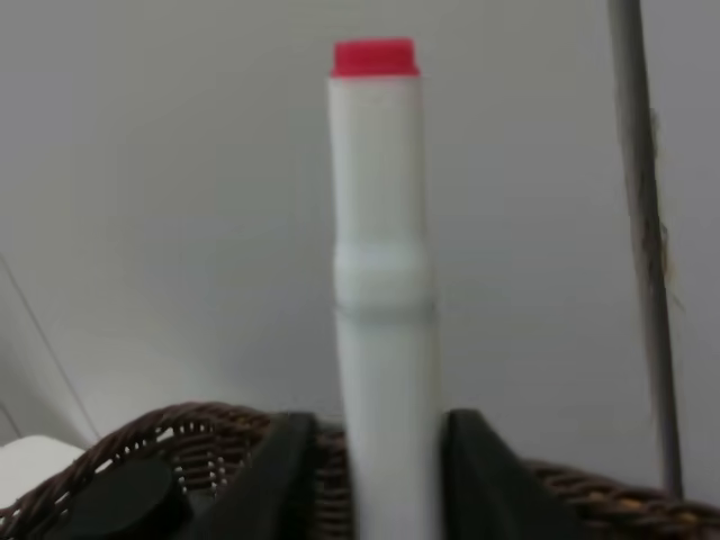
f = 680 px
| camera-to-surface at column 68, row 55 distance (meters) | 0.375 |
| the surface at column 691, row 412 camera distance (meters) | 0.306 |
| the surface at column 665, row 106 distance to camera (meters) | 0.251 |
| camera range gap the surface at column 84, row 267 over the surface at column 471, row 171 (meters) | 0.157 |
